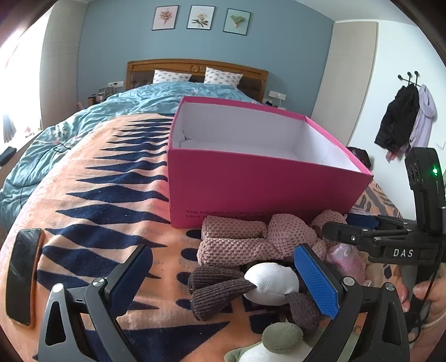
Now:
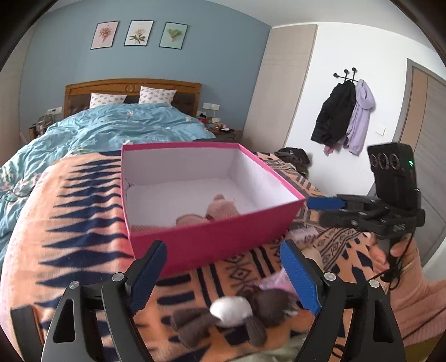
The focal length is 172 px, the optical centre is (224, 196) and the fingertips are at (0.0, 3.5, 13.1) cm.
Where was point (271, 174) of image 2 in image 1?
[337, 146]
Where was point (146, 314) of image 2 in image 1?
[162, 265]
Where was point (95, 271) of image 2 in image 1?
[123, 207]
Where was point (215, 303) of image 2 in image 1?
[254, 267]
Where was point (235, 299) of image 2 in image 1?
[281, 267]
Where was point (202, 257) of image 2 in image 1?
[252, 211]
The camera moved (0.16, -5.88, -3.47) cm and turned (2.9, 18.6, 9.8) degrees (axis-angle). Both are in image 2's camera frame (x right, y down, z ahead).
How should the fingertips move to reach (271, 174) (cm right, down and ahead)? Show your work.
Match in image 1: (337, 146)
Lens distortion: too large to triangulate
Estimated depth ~ 35.8 cm
Right of the camera ~ 10.2 cm
Down from the camera ~ -4.8 cm
Offset = (right, down, depth) - fingertips = (10.2, -4.8, 35.8) - (0.0, 3.5, 13.1) = (10.2, -8.3, 22.7) cm
Between the fingers? no
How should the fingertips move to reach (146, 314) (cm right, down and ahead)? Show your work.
Match in image 1: (162, 265)
Lens distortion: too large to triangulate
Estimated depth ~ 16.4 cm
Right of the camera ~ -9.9 cm
Down from the camera ~ 15.1 cm
Offset = (right, down, depth) - fingertips = (-9.9, 15.1, 16.4) - (0.0, 3.5, 13.1) = (-9.9, 11.6, 3.3) cm
Between the fingers? no
